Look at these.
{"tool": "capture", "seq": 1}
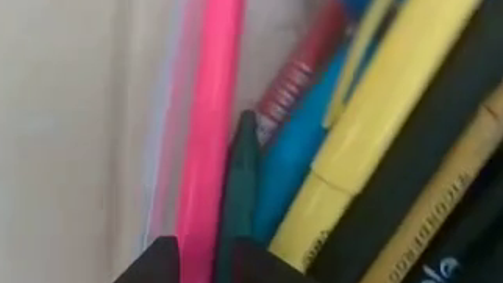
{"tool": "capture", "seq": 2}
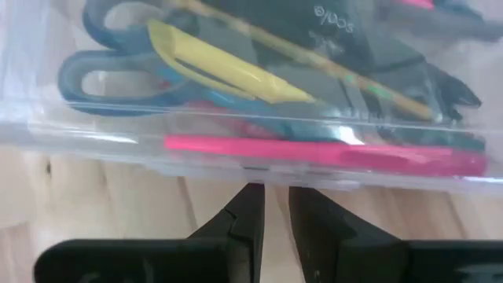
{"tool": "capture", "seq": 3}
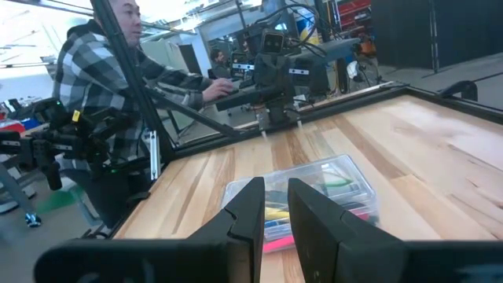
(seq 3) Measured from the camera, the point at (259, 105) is 776 mm away.
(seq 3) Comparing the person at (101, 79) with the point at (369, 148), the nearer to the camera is the point at (369, 148).
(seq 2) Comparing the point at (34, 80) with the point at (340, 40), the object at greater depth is the point at (34, 80).
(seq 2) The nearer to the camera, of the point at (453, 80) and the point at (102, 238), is the point at (453, 80).
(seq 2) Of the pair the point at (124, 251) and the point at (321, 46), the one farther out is the point at (321, 46).
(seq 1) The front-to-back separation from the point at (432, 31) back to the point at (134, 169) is 23 mm.
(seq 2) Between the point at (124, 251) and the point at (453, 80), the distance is 152 mm.
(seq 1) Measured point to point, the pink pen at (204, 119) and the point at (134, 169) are 31 mm apart.
